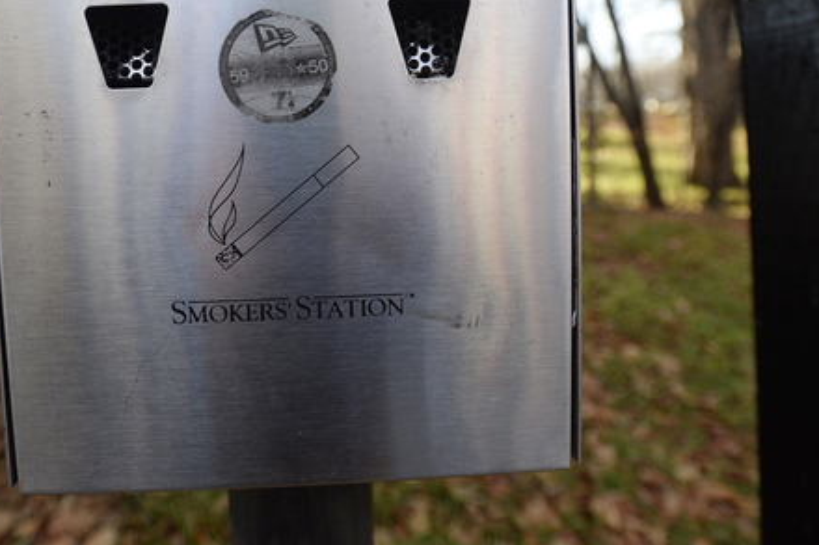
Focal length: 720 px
**Edge to edge, how wide is the dark cigarette slot seen at (127, 41)? Roughly is fine.**
Close to 4 cm.

**Please check if the round sticker with numbers's width goes beyond 2 cm.**
Yes

**How much is the distance from the dark cigarette slot seen at (127, 41) to the round sticker with numbers seen at (276, 66)? Roughly is fine.**
Best guess: 7 cm.

